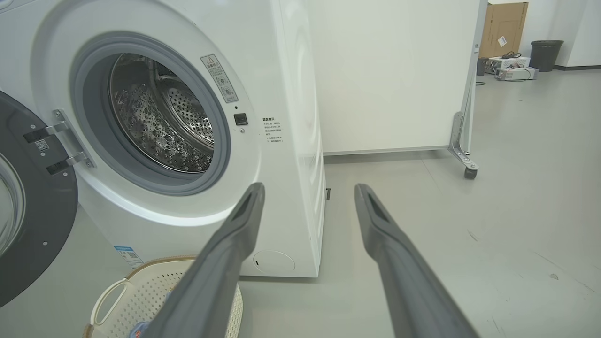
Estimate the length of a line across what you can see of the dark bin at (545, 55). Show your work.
Physical size: about 27.5 cm
Endpoints: (544, 71), (547, 40)
Apparent size = sqrt((547 - 544)^2 + (71 - 40)^2) = 31 px
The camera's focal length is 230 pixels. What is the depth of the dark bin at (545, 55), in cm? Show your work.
Distance from the camera = focal length * physical size / apparent size = 230 * 27.5 / 31 = 204.0 cm
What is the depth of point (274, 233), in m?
0.519
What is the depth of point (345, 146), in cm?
104.4
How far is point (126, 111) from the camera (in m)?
0.640
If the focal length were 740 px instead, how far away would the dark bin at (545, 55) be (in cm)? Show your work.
Distance from the camera = focal length * physical size / apparent size = 740 * 27.5 / 31 = 656.5 cm
